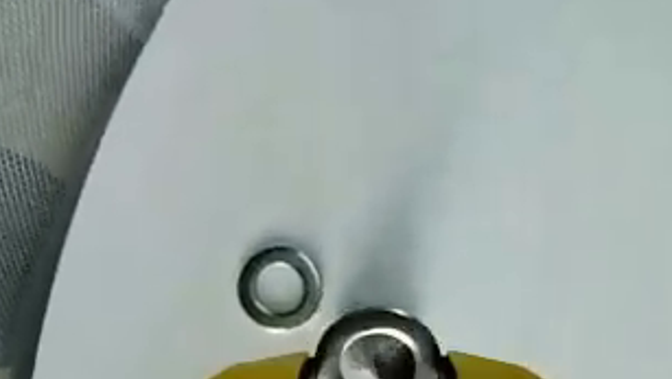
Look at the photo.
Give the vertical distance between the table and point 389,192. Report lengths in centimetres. 0.0 centimeters.
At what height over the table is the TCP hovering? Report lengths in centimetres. 6.7 centimeters.
